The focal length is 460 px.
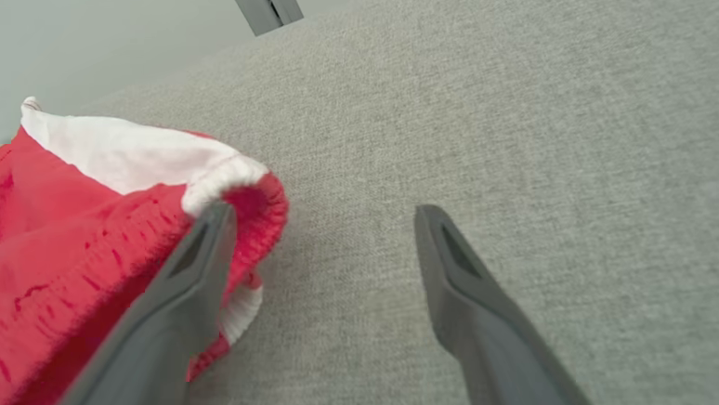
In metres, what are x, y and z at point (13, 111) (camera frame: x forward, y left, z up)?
(0.685, 0.566, 0.149)

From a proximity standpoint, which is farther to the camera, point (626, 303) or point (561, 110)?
point (561, 110)

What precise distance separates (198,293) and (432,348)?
61 mm

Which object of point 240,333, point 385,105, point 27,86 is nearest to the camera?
point 240,333

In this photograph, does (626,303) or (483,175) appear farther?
(483,175)

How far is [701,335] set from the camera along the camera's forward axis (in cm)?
10.0

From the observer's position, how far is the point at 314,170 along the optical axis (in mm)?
172

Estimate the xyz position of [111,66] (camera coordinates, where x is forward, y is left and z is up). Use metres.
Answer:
(0.631, 0.363, 0.200)

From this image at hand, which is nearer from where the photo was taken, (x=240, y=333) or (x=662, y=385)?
(x=662, y=385)

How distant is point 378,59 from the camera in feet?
0.698

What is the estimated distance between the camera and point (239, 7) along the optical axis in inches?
22.92

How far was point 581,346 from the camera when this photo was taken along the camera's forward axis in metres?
0.106

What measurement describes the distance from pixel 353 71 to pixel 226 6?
448 mm

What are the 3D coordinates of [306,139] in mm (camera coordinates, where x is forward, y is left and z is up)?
(187, 22, 26)

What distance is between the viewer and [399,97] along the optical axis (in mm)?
186

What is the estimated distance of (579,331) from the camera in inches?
4.24

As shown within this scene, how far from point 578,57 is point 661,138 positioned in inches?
1.88

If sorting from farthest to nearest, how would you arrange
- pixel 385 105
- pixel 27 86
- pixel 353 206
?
pixel 27 86 > pixel 385 105 > pixel 353 206

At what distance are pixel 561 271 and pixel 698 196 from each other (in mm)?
38

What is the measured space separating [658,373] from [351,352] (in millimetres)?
65

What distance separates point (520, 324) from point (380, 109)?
4.78 inches

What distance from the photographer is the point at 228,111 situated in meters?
0.229

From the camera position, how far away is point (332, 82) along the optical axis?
212 mm
